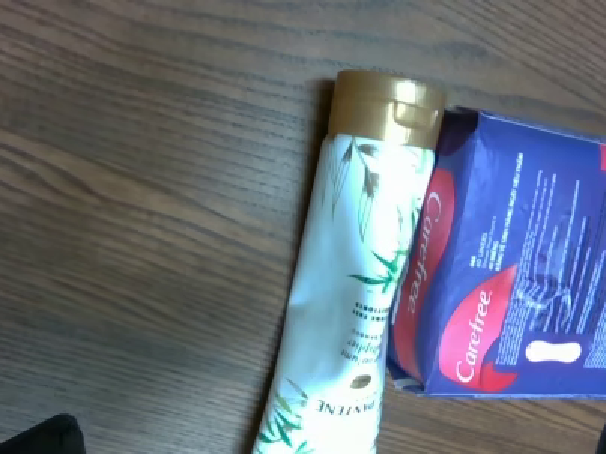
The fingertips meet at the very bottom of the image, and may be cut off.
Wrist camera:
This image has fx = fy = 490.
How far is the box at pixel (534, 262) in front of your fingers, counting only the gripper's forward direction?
Roughly 0.117 meters.
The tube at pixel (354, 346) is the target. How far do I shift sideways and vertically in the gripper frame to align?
Right by 0.010 meters, down by 0.048 meters.
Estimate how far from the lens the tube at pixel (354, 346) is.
Roughly 0.209 meters.
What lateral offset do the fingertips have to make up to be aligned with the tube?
Right by 0.010 meters.
